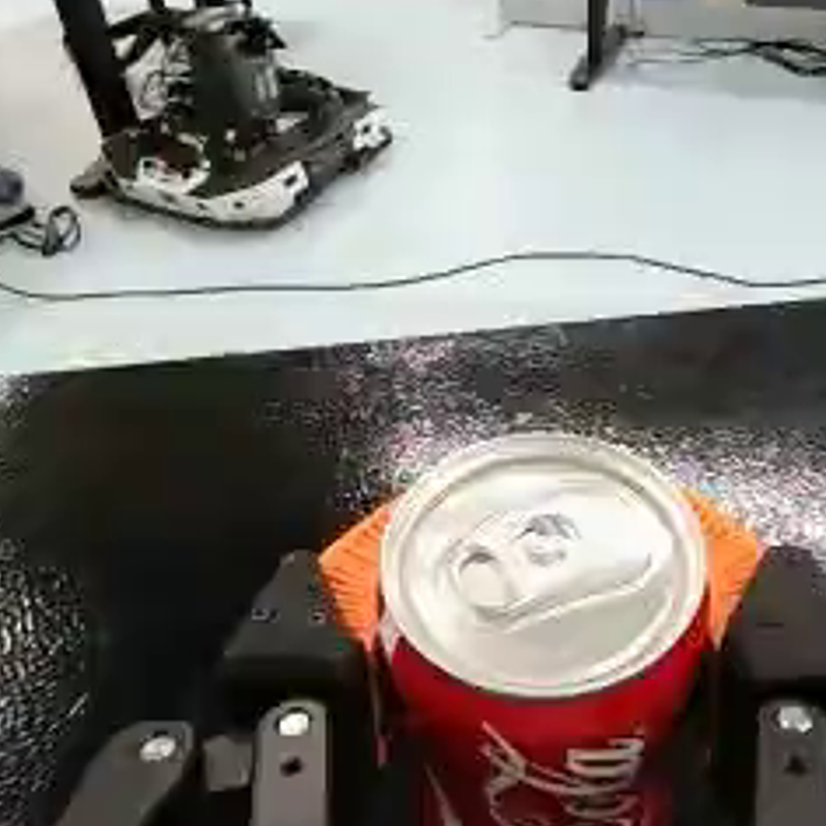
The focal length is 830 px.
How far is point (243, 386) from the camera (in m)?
0.329
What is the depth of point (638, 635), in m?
0.138
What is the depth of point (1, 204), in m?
2.013
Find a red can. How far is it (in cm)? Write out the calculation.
Position in the image: (540, 554)
Opposite edges: (397, 686), (691, 686)
Size in pixels = 691 - 397 = 294 px
Actual size ≈ 5.0 cm
Depth = focal length × actual size / size in pixels = 830 × 5.0 / 294 = 14.1 cm
